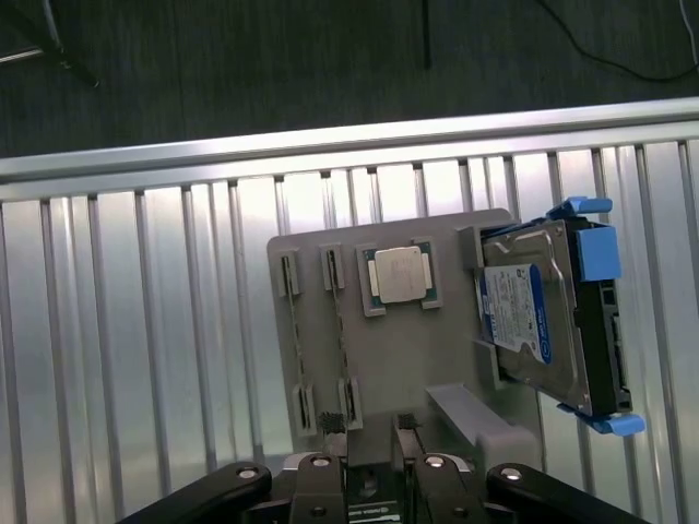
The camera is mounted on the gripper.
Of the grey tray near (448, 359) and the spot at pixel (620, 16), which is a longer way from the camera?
spot at pixel (620, 16)
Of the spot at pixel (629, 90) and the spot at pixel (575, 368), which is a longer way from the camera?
spot at pixel (629, 90)
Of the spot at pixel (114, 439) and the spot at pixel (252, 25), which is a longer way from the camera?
spot at pixel (252, 25)
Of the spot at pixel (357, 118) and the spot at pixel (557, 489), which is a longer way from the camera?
spot at pixel (357, 118)
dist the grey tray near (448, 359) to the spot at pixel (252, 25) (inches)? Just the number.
47.7
